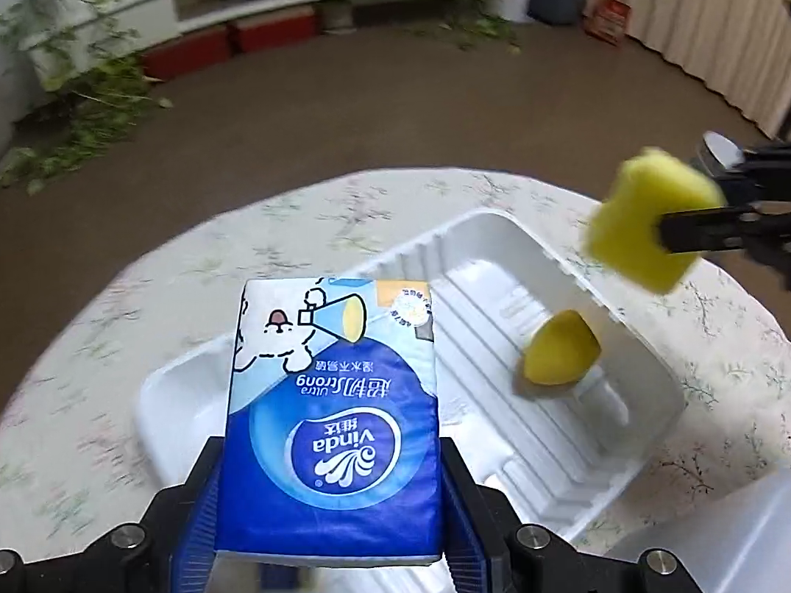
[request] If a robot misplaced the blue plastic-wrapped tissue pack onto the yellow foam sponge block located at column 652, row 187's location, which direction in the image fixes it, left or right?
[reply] left
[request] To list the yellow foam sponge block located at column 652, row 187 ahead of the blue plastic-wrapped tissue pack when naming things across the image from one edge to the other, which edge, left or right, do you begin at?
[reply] right
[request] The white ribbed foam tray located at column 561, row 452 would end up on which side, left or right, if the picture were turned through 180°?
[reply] left
